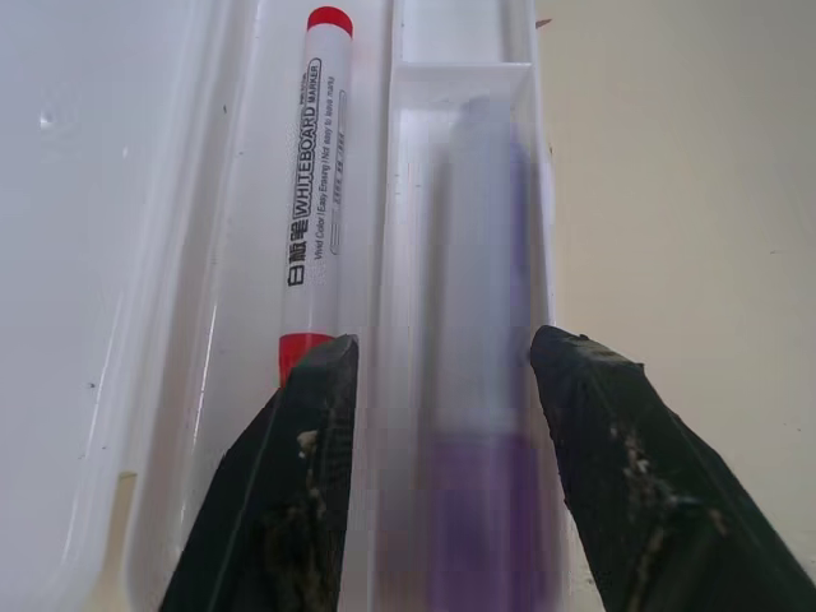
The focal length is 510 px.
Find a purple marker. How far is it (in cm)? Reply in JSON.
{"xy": [486, 532], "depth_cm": 9.5}
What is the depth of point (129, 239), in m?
0.124
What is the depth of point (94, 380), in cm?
11.3
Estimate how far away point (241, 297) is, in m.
0.129
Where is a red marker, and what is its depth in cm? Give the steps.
Position in the image: (313, 230)
Opposite edges: (293, 194), (340, 198)
Span in the image = √((340 - 293)² + (198 - 194)²) = 47 px
Actual span ≈ 1.1 cm
Depth = focal length × actual span / span in the image = 510 × 1.1 / 47 = 11.9 cm
